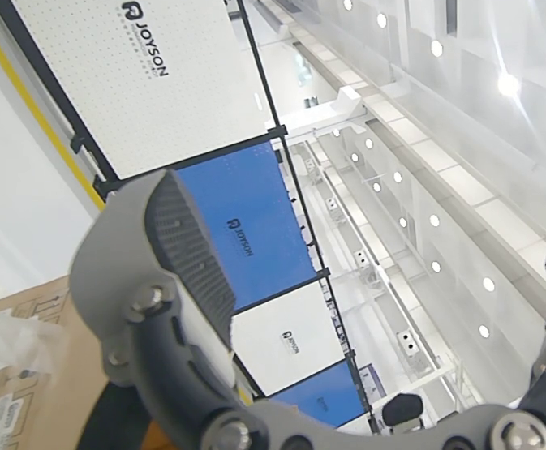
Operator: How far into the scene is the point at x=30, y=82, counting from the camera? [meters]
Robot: 2.24 m
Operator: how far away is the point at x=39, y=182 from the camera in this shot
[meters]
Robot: 2.07 m
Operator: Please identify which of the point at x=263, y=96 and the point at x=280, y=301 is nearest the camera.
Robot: The point at x=263, y=96
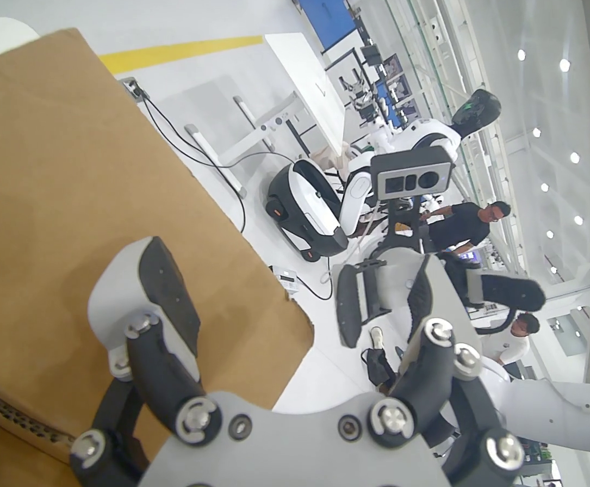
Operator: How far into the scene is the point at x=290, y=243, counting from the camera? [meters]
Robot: 1.93 m
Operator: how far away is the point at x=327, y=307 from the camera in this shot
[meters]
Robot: 2.09 m
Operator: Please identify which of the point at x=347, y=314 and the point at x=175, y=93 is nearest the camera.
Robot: The point at x=347, y=314
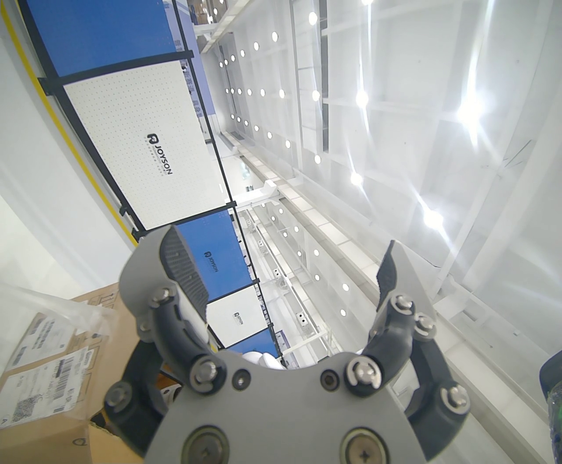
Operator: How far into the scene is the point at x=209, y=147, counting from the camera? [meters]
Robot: 2.20 m
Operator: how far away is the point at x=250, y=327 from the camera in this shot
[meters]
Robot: 4.07 m
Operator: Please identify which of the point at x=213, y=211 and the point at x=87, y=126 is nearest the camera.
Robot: The point at x=87, y=126
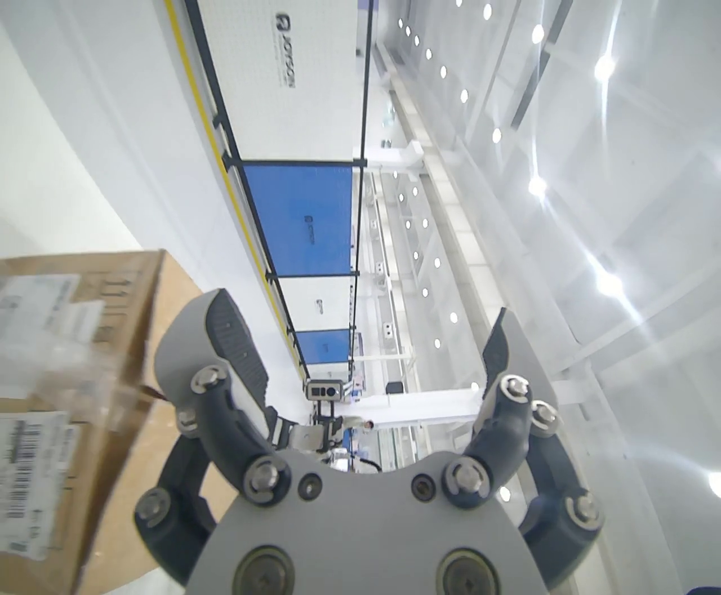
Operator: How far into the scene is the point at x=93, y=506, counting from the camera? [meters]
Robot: 0.14 m
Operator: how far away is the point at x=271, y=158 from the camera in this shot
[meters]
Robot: 2.22 m
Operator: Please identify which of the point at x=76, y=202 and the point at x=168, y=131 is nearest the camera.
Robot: The point at x=76, y=202
